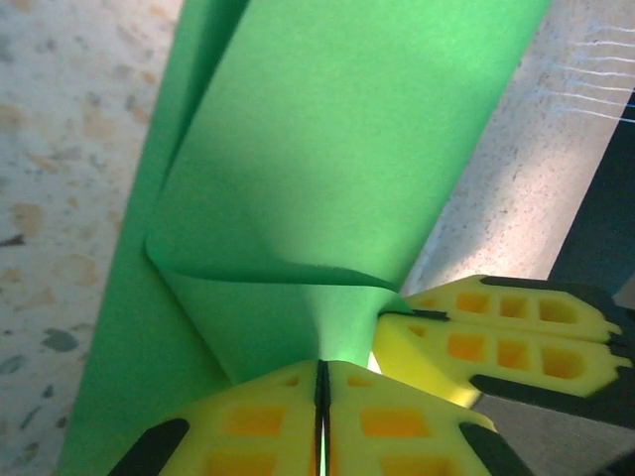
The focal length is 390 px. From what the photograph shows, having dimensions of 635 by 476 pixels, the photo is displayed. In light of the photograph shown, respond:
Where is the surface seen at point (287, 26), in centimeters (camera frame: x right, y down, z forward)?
(-0.5, -3.4, 6.1)

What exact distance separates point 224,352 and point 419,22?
0.083 m

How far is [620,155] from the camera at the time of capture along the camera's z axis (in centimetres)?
52.3

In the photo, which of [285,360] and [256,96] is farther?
[285,360]

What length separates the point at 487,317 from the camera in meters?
0.116

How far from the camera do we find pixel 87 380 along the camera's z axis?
58 millimetres

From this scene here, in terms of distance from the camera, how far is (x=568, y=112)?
0.235 metres

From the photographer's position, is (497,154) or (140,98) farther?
(497,154)

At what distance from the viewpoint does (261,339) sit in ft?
0.282

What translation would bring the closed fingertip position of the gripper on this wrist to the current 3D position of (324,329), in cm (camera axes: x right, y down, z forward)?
(0.1, -0.9, 1.1)

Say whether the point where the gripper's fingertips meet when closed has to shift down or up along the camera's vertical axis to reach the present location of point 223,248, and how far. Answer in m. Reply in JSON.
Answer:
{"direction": "up", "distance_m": 0.032}

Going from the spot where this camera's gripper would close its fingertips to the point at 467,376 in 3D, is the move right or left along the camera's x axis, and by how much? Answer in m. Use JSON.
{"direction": "right", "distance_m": 0.037}

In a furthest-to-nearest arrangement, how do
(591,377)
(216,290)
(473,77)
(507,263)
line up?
(507,263) > (473,77) > (591,377) > (216,290)

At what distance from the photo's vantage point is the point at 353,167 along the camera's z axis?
9.0 centimetres

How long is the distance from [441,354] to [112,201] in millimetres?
90

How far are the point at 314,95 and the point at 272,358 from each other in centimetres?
5.9

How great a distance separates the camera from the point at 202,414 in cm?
6.4

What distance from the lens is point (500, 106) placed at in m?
0.145

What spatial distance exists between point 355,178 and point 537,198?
0.222 meters

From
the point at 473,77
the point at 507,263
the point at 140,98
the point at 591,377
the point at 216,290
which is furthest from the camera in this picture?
the point at 507,263

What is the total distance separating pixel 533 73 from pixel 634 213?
0.505 metres

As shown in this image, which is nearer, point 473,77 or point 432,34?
point 432,34

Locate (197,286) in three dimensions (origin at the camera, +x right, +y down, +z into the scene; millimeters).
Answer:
(-21, 8, 67)

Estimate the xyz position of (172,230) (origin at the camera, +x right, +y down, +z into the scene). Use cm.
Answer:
(-2.3, -0.1, 6.0)

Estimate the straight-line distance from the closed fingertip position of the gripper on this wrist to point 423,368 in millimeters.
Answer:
31

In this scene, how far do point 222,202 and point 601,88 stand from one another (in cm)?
34.2

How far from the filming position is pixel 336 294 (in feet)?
0.336
